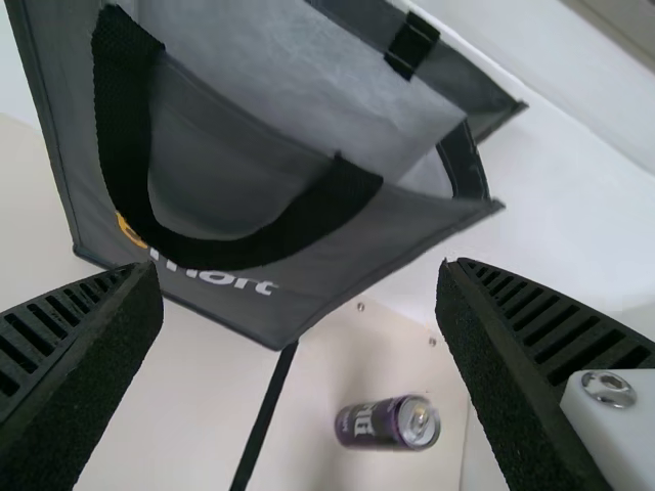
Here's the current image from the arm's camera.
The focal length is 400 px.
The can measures 5.6 centimetres across.
